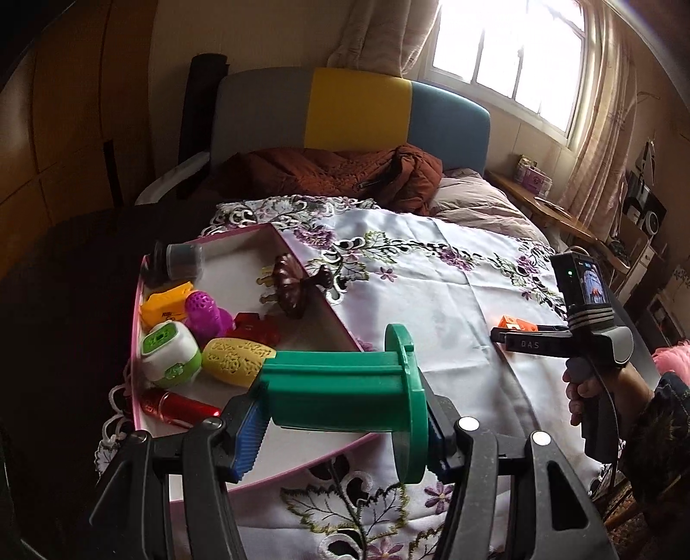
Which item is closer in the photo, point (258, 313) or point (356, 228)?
point (258, 313)

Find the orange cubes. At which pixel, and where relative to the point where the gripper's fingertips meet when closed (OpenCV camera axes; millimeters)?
(509, 321), offset (226, -7, 169)

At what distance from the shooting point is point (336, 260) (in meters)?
0.362

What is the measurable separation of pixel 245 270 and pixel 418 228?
0.320m

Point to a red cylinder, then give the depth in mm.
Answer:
(177,405), 160 mm

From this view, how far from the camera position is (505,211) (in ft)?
2.087

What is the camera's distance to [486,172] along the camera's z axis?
3.757 ft

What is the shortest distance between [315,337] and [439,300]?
173 mm

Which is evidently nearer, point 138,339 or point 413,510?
point 413,510

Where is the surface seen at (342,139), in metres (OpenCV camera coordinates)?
(0.011, -0.590, 0.841)

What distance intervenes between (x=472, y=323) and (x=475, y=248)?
223mm

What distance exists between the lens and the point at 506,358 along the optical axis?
26.9 centimetres

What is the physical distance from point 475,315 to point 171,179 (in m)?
0.848

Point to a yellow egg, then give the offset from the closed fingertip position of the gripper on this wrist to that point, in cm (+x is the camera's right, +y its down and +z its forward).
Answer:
(235,360), offset (-8.0, 1.1, 6.0)

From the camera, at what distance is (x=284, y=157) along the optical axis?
2.403 ft

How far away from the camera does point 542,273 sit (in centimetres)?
44.9

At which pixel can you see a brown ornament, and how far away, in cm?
[289, 288], 23.1 cm

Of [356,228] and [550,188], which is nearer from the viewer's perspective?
[356,228]

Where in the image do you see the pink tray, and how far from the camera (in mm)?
(302, 457), 170 mm

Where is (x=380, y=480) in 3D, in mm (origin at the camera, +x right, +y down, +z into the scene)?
(31, 135, 164)

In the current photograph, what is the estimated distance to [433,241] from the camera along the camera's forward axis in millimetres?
440

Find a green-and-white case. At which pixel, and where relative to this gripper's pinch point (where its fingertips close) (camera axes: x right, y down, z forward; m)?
[170, 353], offset (-0.125, 0.005, 0.036)

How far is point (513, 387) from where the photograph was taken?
0.776 ft
